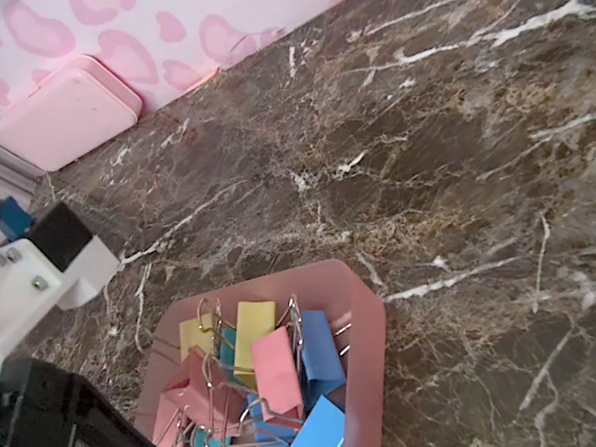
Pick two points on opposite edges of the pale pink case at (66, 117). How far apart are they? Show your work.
Actual span: about 9.2 cm
Opposite edges: (40, 86), (92, 149)
Span in pixels = sqrt((92 - 40)^2 + (149 - 86)^2) = 82 px
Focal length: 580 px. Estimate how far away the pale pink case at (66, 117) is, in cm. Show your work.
Depth = focal length * actual span / span in pixels = 580 * 9.2 / 82 = 65.1 cm
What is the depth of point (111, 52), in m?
0.644
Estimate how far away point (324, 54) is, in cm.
51.2
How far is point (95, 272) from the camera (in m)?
0.310
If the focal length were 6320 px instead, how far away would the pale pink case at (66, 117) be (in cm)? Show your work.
Depth = focal length * actual span / span in pixels = 6320 * 9.2 / 82 = 709.1 cm
